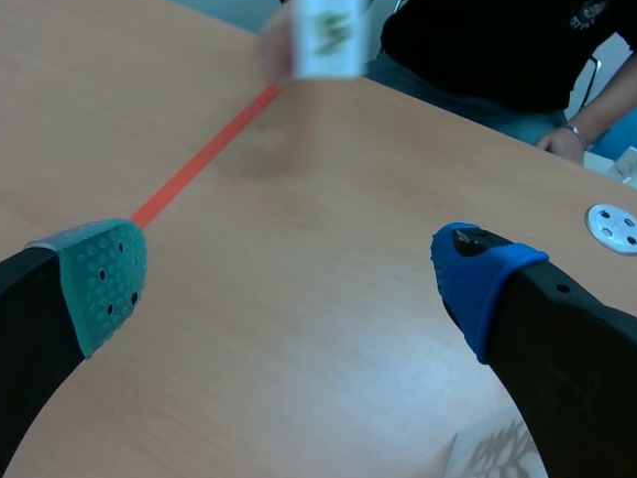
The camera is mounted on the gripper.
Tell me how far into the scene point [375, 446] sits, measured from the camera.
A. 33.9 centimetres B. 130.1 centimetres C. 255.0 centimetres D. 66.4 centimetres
A. 33.9 centimetres
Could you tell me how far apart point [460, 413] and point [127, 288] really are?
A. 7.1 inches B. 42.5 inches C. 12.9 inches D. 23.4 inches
C. 12.9 inches
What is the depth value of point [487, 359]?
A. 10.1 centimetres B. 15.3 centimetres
A. 10.1 centimetres
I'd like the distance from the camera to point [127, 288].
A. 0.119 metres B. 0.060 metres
A. 0.119 metres
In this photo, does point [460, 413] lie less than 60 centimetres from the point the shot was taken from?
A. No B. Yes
B. Yes
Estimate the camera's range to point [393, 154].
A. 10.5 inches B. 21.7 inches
B. 21.7 inches
